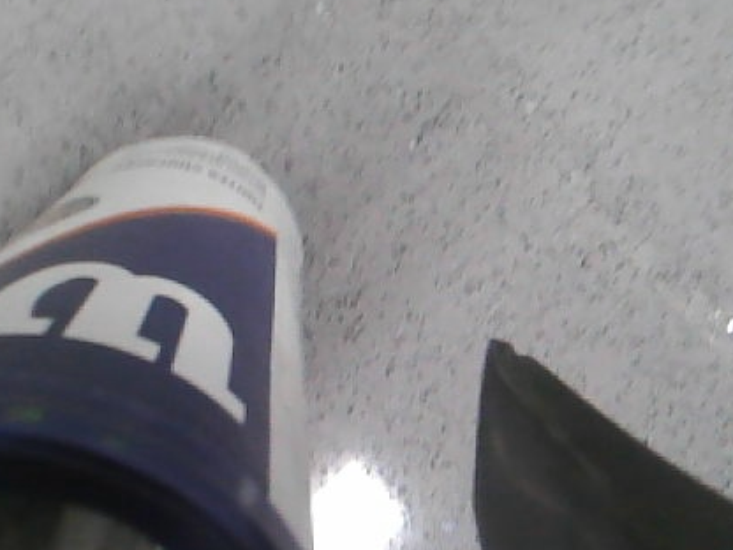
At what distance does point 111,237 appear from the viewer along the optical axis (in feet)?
0.515

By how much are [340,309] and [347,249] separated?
0.85 inches

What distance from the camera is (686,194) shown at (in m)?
0.341

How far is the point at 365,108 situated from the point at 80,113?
10.3 centimetres

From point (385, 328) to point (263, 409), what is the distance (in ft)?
0.629

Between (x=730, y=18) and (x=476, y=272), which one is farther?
(x=730, y=18)

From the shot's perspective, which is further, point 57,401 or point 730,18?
point 730,18

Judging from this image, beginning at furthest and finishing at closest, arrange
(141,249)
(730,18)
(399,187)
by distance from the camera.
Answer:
(730,18), (399,187), (141,249)

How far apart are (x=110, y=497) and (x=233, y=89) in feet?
0.784

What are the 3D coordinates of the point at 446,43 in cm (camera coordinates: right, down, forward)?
(3.1, -8.9, 33.0)

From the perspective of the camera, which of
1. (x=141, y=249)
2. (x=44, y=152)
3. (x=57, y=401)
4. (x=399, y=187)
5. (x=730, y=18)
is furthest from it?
(x=730, y=18)

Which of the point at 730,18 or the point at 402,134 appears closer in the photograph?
the point at 402,134

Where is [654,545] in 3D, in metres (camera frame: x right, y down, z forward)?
(0.024, 0.022, 0.076)

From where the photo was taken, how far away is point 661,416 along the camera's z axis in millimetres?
326

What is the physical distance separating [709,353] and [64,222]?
253mm

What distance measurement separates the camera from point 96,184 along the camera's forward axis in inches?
8.34

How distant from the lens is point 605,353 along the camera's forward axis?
324mm

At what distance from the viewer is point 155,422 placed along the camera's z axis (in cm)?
9.8

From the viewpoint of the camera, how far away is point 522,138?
33.0 centimetres

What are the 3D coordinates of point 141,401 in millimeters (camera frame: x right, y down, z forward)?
(-26, 15, 101)

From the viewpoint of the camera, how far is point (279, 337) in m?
0.152

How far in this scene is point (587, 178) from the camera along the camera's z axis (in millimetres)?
333

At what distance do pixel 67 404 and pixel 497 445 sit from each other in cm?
5.4
